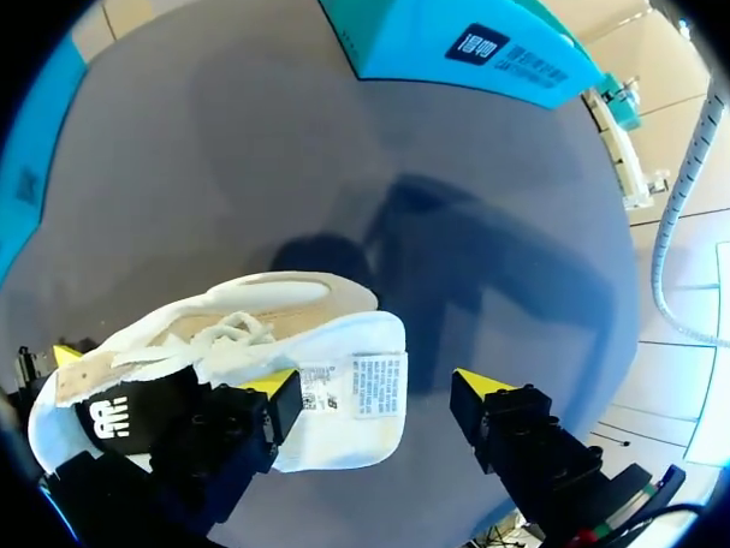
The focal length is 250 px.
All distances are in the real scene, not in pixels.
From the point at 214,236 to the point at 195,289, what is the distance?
0.132 feet

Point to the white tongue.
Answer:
(367,387)

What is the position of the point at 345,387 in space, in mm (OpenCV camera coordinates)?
(-9, 53, 110)

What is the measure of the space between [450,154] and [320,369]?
21.3 cm

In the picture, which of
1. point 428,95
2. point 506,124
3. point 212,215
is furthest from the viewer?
point 506,124

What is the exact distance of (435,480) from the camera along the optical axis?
0.632 ft

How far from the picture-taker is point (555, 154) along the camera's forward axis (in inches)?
10.59

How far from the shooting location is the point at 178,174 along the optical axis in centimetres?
14.9

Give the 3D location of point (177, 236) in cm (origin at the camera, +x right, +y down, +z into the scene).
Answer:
(-13.9, -2.9, 14.9)

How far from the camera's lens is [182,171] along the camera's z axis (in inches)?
5.89

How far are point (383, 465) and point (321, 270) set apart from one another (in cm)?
18.0

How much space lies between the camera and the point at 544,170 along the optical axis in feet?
0.84

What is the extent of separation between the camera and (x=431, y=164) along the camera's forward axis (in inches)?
8.07

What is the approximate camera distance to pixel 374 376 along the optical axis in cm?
11.2

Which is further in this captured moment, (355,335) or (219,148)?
(219,148)

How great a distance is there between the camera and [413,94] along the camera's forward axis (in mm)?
206

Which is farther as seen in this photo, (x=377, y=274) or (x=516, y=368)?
(x=516, y=368)

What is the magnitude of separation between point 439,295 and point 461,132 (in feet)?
0.55
